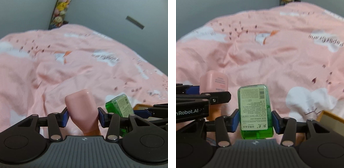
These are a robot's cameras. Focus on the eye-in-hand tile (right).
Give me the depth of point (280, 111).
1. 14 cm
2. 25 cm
2
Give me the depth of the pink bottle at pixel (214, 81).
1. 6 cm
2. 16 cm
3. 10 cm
2
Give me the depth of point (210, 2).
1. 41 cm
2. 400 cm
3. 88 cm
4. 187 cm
3
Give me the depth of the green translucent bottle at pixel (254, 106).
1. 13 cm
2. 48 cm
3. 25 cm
1
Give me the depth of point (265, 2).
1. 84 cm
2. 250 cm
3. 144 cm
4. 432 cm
3
